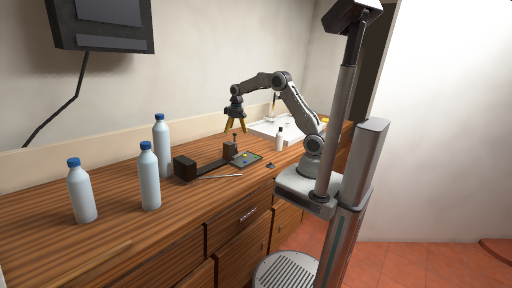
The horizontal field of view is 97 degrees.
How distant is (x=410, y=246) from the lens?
212.6 centimetres

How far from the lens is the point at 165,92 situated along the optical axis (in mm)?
1651

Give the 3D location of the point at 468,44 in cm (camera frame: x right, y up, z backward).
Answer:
(142.0, 66.5, -151.0)

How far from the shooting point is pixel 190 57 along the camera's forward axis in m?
1.73

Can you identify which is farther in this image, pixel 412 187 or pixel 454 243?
pixel 454 243

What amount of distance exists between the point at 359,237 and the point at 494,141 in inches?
52.58

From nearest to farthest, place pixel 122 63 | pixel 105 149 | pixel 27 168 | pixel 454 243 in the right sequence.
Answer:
pixel 27 168 < pixel 105 149 < pixel 122 63 < pixel 454 243

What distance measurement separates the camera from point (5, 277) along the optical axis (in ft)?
2.14

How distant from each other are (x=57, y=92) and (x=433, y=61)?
7.504ft

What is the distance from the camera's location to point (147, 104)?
1.57 meters

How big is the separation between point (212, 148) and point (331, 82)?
6.917ft

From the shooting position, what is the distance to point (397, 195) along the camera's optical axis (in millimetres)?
1953

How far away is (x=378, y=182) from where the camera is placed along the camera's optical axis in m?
1.89

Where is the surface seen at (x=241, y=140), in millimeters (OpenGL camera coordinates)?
(-116, 28, -1809)

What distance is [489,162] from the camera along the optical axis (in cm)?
188.8

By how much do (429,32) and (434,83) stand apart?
0.35 metres

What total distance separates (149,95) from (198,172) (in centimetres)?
71.9

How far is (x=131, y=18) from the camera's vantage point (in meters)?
1.15

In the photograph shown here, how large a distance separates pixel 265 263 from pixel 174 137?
1065mm

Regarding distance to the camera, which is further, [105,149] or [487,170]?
[487,170]

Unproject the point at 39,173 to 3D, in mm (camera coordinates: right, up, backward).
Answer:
(-1005, -137, -1049)

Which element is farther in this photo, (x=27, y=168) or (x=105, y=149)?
(x=105, y=149)

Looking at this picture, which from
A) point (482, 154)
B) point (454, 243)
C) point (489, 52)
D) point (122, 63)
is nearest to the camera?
point (122, 63)
